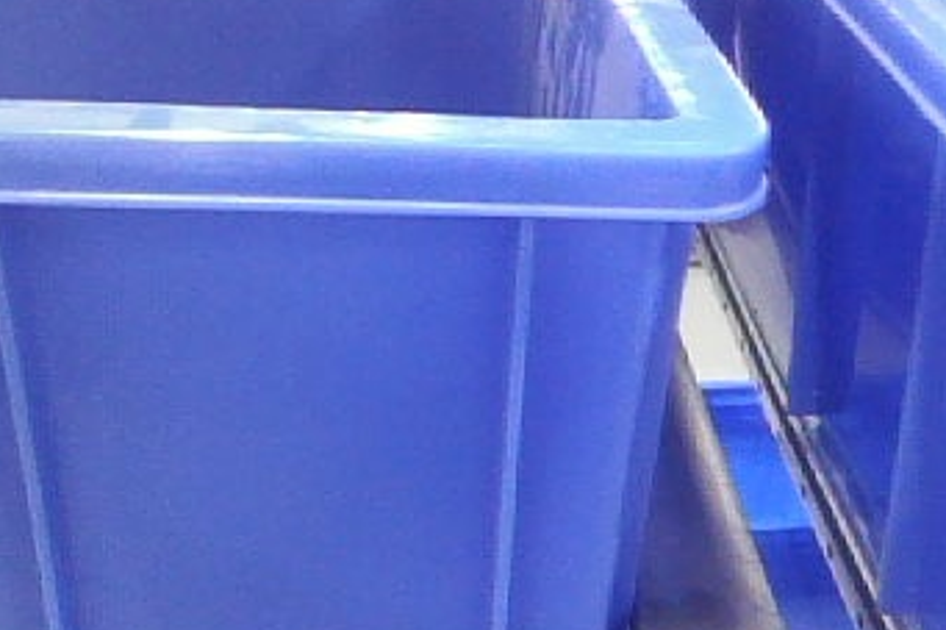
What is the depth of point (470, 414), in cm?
29.7
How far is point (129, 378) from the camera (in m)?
0.283
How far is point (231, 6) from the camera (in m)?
0.561
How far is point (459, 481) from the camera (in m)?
0.306
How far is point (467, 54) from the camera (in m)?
0.580
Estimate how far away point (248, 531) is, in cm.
30.8
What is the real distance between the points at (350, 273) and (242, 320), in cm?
2.5
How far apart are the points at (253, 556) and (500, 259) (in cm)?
9.2
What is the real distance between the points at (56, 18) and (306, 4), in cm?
10.3
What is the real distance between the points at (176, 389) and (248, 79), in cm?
32.5
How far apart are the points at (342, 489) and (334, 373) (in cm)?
3.0
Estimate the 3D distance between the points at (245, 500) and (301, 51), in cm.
32.3
